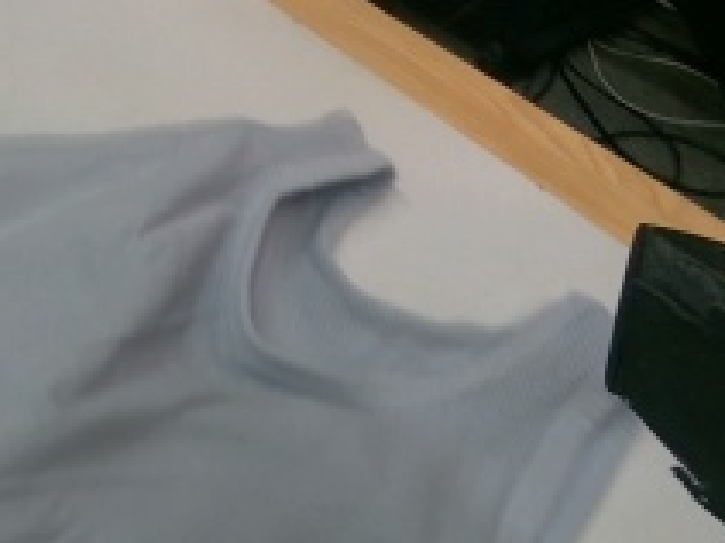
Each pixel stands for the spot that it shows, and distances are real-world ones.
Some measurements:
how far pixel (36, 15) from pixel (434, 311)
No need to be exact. 0.32 metres.
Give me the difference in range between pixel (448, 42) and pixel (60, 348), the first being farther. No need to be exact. 1.47 metres.
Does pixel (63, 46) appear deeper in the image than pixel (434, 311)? Yes.
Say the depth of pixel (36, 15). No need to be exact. 0.44 metres.
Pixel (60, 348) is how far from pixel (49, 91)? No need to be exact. 0.21 metres.
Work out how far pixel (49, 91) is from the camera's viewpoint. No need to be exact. 0.39 metres.
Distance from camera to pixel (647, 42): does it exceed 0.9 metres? Yes.
